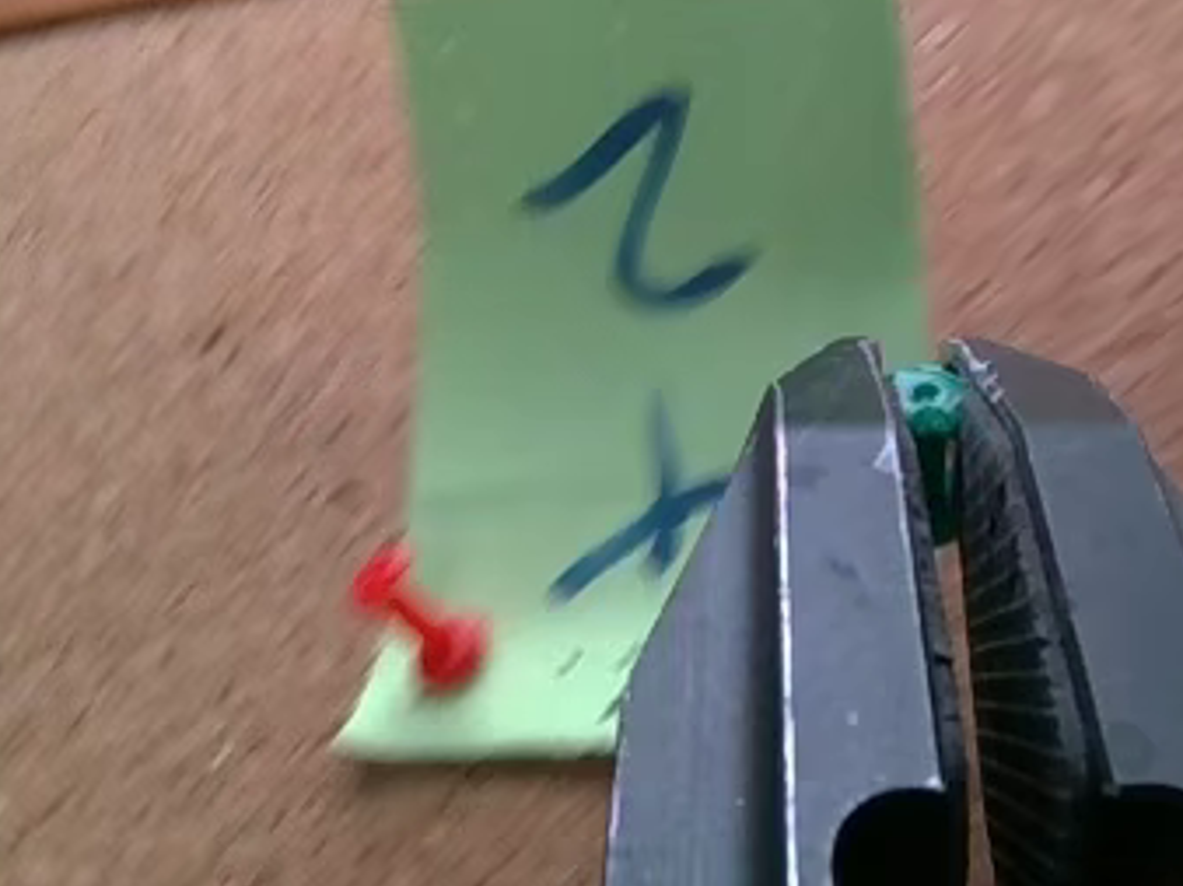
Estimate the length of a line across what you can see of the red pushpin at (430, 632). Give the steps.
True size: about 1.3 cm
Endpoints: (365, 567), (474, 676)
Apparent size = sqrt((474 - 365)^2 + (676 - 567)^2) = 154 px
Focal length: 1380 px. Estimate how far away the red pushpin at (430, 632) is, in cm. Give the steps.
Depth = focal length * true size / apparent size = 1380 * 1.3 / 154 = 11.6 cm
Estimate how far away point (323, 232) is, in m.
0.169
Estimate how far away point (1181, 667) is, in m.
0.065
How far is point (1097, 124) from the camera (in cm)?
14.4
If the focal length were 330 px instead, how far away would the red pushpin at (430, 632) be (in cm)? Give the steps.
Depth = focal length * true size / apparent size = 330 * 1.3 / 154 = 2.8 cm
